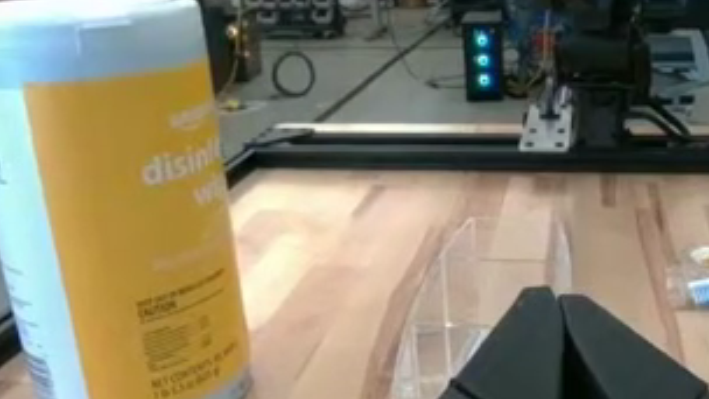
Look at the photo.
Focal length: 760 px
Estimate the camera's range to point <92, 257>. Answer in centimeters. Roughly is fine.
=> 33 cm.
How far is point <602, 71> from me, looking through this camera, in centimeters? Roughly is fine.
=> 57 cm.
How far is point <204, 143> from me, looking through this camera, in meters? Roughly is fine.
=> 0.34 m.
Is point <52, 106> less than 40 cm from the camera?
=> Yes.
